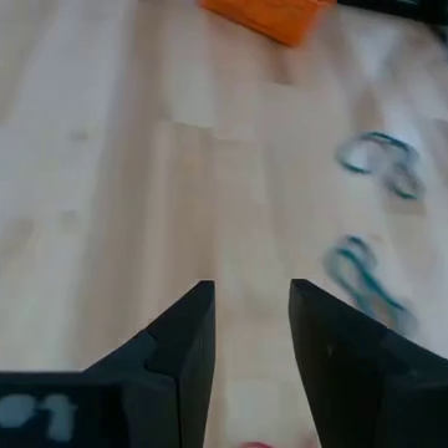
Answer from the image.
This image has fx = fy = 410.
how much further forward from the jaw tips to the orange bin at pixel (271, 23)
In cm, please. A rough figure will do. Reply in plain English. Only counting the approach direction, the orange bin is forward of the fingertip plane by 38 centimetres.
to point at the orange bin how must the gripper move in left right and up down
In cm, please. A rough figure will do. Reply in plain English. Relative to where the gripper currently aims, the orange bin lies 4 centimetres right and 12 centimetres up.
